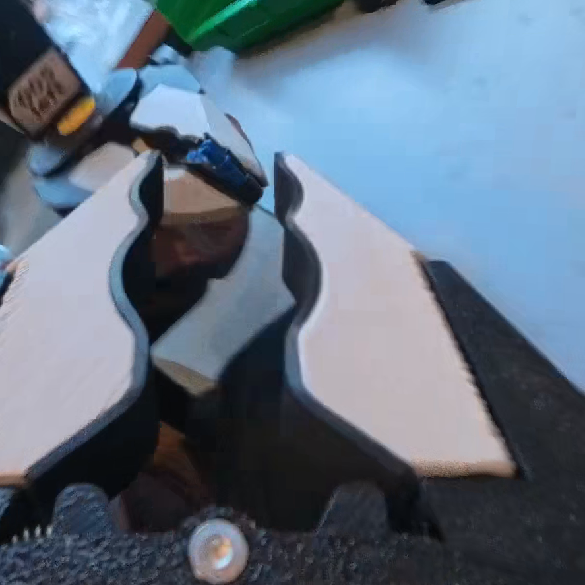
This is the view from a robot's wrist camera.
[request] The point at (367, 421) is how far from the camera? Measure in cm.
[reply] Roughly 7.4 cm.
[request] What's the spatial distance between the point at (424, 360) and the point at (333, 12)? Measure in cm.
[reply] It's about 41.3 cm.
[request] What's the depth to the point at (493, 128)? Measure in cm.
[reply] I'd estimate 24.7 cm.
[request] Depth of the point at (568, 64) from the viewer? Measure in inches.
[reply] About 9.1 in.
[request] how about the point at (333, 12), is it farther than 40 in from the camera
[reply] Nope
